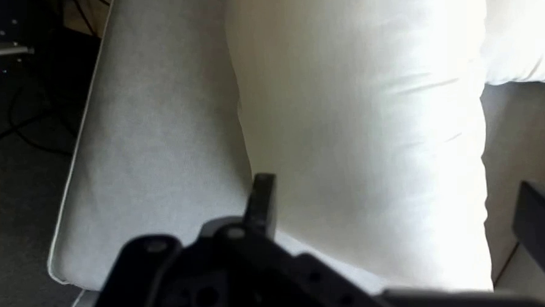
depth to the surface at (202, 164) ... 556 mm
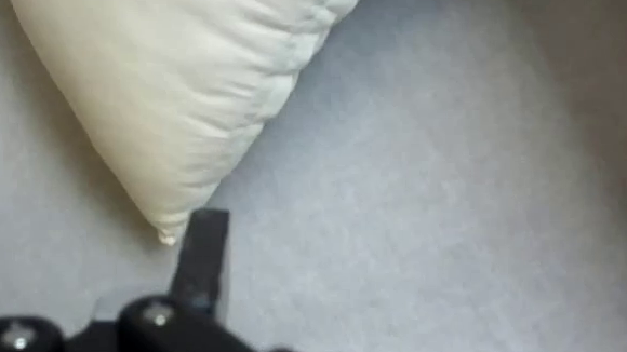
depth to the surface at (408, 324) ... 467 mm
